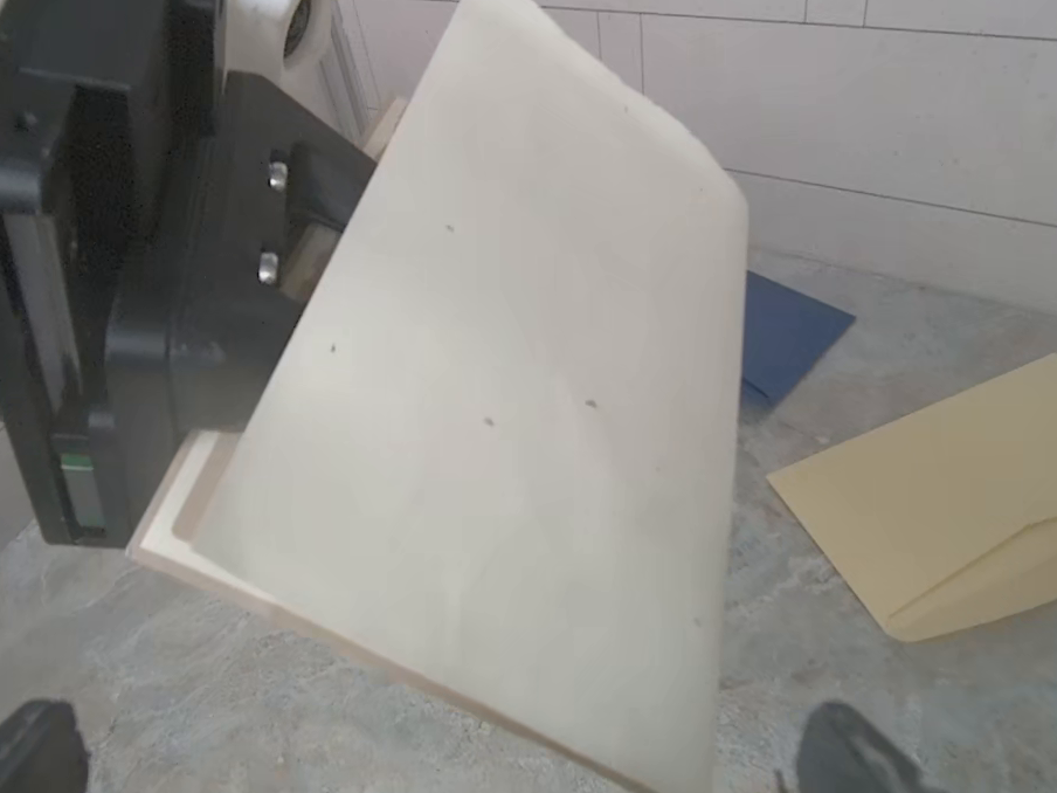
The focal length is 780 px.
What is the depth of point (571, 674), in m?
0.144
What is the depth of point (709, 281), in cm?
20.2
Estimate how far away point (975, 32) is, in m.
0.497
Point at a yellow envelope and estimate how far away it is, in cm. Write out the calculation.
Pixel: (1018, 490)
Opposite edges: (965, 392), (1053, 598)
Size in the image = sqrt((1053 - 965)**2 + (598 - 392)**2) = 224 px
Actual size ~ 13.2 cm
Depth = focal length * actual size / size in the image = 780 * 13.2 / 224 = 46.0 cm
